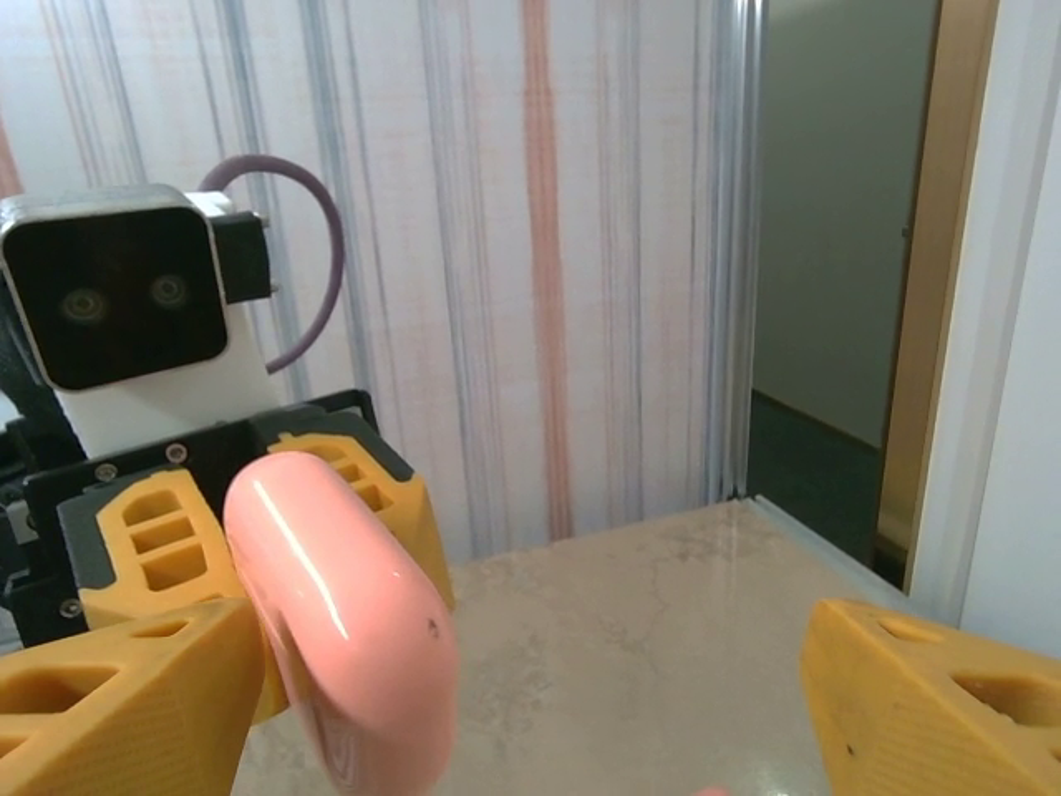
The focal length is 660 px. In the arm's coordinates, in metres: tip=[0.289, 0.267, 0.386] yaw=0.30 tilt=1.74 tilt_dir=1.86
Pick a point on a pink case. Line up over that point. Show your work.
Pink case: at (355, 621)
Going straight down, the gripper lands: below the image
Gap right in the image ≈ -0.024 m
Gap up in the image ≈ -0.005 m, ignoring height (the point only appears above the landing spot because of the viewpoint)
Image right, in the arm's axes = (cos(yaw), sin(yaw)) = (cos(0.30), sin(0.30)) = (0.955, 0.296)
Image up, in the arm's axes = (-sin(yaw), cos(yaw)) = (-0.296, 0.955)
Move = gap right · image right + gap up · image up = -0.024 · (0.955, 0.296) + (-0.005) · (-0.296, 0.955) = (-0.021, -0.012) m
Goal = tip + move = (0.289, 0.267) + (-0.021, -0.012) = (0.268, 0.255) m
Distance to move = √((-0.021)² + (-0.012)²) = 0.024 m
Lined up already (within 0.02 m)? 0.024 ≥ 0.02, so no
